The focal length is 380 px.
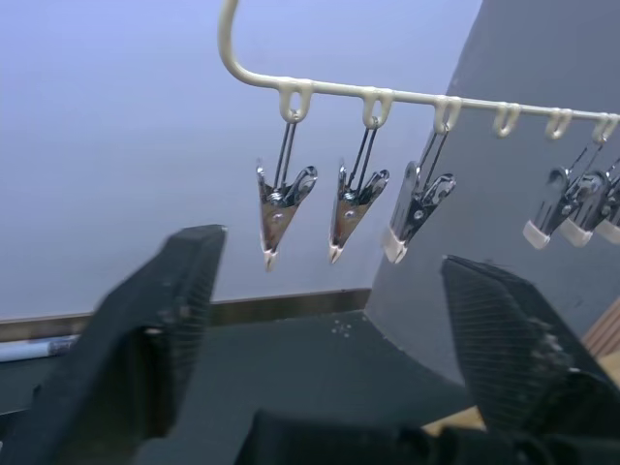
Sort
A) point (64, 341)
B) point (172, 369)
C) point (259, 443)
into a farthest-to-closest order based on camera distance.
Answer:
1. point (64, 341)
2. point (172, 369)
3. point (259, 443)

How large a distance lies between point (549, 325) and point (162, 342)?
70 millimetres

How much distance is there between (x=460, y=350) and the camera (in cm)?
9.3

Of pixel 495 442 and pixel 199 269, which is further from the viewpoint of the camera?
pixel 199 269

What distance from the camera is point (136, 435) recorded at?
0.07m

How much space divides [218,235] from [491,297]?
0.07 meters

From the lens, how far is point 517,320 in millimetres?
74

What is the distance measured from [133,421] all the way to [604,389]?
0.08m

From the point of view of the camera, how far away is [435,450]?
0.182 ft

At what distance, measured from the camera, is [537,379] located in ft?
0.22

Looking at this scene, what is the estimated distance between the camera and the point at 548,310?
7.4 centimetres

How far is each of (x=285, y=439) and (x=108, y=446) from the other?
0.03 meters

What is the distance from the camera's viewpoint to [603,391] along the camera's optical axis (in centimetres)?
6.3

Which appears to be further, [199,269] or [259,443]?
[199,269]

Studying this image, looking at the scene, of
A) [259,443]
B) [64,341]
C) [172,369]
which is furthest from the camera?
[64,341]

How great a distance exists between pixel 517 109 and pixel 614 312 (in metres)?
0.63

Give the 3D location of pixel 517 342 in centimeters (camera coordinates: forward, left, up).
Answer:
(7.3, -4.0, -2.2)

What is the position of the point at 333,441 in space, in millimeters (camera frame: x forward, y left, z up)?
(53, -4, -29)

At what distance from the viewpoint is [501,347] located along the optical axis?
0.251 feet

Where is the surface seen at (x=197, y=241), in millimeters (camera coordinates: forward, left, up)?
(86, 25, -3)

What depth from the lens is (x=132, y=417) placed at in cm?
6.9

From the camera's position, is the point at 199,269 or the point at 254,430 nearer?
the point at 254,430
